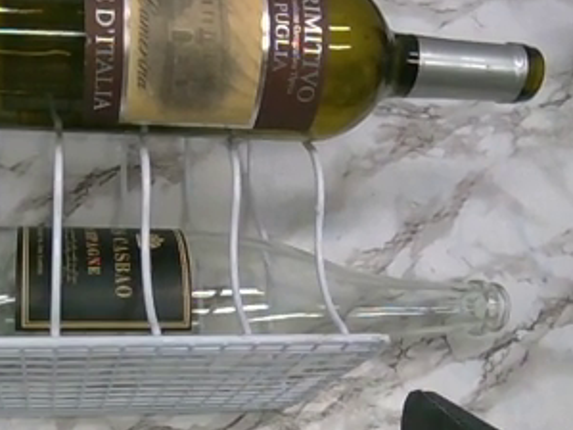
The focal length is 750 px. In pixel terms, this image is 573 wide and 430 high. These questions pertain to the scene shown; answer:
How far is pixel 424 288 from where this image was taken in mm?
481

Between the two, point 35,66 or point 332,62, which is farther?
point 332,62

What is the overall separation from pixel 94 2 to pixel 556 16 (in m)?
0.438

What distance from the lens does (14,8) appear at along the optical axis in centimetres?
29.2

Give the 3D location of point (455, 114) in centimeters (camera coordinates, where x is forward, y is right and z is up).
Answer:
(55.8, 11.8, 6.9)

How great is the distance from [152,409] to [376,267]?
174 mm

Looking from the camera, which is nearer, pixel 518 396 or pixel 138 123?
pixel 138 123

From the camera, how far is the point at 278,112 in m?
0.332

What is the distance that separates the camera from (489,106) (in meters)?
0.569

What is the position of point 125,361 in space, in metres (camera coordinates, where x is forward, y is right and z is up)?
(0.289, -0.064, -0.058)

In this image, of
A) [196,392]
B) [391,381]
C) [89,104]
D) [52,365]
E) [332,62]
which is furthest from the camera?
[391,381]

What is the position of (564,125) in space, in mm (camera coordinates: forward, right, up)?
(580, 201, 63)

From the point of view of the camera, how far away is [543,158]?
22.14 inches

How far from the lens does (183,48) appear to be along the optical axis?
1.011 ft

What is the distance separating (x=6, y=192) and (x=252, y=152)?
15.8cm

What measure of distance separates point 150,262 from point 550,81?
37.6cm

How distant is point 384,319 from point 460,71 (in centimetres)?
15.8

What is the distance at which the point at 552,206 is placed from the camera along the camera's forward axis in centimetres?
54.6

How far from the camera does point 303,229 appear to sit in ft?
1.594

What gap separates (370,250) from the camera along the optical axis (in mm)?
490

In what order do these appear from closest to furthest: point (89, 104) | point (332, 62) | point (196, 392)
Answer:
point (89, 104), point (332, 62), point (196, 392)

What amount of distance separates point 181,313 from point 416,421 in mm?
217

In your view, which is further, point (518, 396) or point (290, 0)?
point (518, 396)
